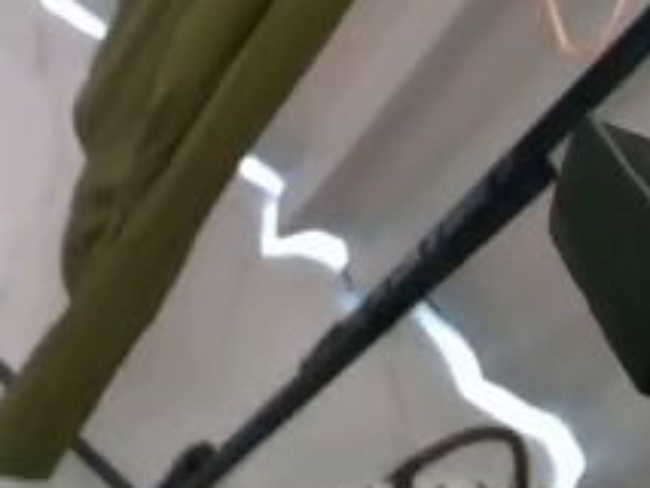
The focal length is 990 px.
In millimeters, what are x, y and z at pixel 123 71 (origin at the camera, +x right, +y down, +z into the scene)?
(-166, -143, 802)

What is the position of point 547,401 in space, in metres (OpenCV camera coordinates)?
(0.330, 0.239, 1.646)

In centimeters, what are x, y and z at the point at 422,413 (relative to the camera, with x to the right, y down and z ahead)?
(13.6, 25.0, 155.7)

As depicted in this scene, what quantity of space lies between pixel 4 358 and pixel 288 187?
58.9cm

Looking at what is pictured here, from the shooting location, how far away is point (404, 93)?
1.433m

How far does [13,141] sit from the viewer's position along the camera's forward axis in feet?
4.736

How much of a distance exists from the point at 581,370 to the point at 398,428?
0.291m

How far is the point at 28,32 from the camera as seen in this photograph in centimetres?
159.7

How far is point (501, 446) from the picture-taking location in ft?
2.893

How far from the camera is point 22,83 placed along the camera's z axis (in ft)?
4.995

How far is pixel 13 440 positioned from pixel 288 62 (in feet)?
1.377

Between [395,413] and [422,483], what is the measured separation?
0.680m

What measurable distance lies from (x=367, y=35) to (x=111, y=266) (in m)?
0.912

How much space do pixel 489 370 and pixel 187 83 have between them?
3.800 ft

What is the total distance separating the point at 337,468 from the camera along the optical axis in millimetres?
1420

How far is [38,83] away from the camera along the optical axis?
154.0 centimetres

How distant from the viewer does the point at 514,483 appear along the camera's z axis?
2.964ft

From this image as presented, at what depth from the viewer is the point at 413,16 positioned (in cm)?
140.4
